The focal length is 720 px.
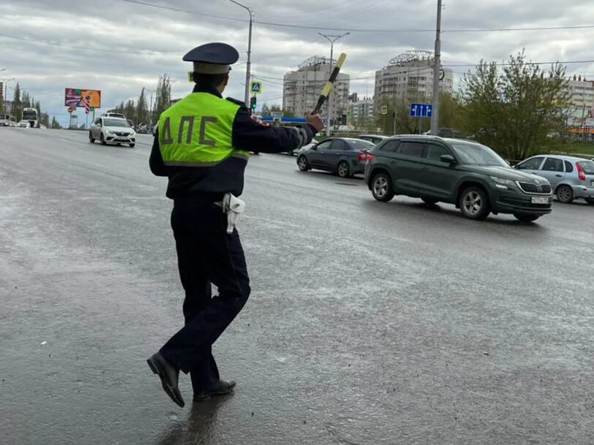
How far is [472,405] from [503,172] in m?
11.2

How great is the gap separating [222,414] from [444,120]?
68118mm

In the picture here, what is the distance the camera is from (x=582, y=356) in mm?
5635

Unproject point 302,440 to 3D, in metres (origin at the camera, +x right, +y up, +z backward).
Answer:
(0.02, -1.12, -3.81)

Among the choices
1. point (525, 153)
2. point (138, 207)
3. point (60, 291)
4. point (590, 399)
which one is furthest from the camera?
point (525, 153)

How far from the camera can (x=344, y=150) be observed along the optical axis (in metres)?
27.2

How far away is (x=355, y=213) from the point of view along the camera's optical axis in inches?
560

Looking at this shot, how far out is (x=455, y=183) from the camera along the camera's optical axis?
1552 cm

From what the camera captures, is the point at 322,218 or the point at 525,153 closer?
the point at 322,218

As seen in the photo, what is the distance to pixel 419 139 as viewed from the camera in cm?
1681

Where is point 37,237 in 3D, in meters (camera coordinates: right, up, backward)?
(-3.38, -0.20, -9.24)

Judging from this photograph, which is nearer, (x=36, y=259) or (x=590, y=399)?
(x=590, y=399)

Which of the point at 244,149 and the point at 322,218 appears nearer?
the point at 244,149

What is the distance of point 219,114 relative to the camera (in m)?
3.89

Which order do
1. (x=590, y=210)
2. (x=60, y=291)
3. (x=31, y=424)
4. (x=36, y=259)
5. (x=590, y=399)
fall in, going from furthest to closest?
(x=590, y=210), (x=36, y=259), (x=60, y=291), (x=590, y=399), (x=31, y=424)

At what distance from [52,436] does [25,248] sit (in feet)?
17.3

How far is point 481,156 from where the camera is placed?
16.1m

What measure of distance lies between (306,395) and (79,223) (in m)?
7.06

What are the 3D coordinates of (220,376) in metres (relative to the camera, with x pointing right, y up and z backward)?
(-0.49, -0.96, -4.57)

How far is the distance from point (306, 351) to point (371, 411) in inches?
42.9

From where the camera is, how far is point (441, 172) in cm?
1590

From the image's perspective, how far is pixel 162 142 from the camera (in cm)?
404

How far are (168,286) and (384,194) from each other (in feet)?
35.4
